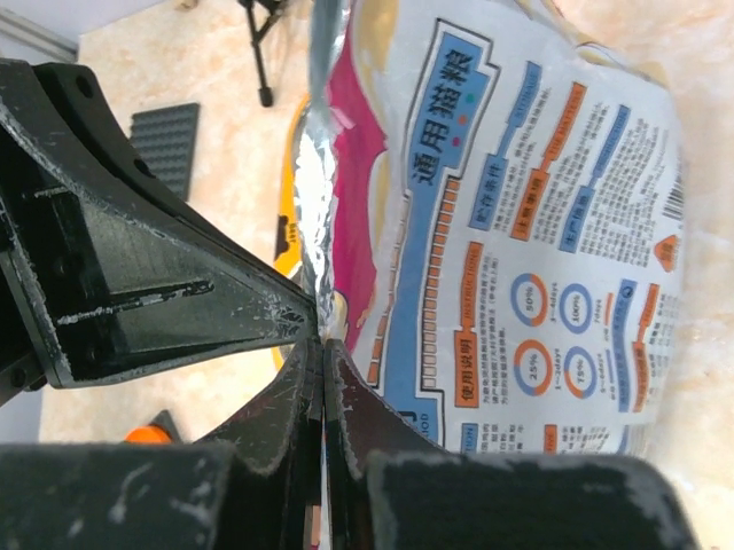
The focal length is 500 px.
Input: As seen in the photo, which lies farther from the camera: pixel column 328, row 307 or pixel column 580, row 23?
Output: Pixel column 580, row 23.
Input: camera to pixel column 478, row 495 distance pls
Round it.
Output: Around 0.03 metres.
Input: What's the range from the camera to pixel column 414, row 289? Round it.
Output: Around 0.20 metres.
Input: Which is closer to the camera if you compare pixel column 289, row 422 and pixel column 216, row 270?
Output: Pixel column 289, row 422.
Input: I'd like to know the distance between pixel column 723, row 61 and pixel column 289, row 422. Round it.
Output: Around 0.43 metres.
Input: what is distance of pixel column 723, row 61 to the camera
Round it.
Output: Around 0.37 metres.
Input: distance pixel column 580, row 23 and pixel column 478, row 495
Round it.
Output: Around 0.47 metres.
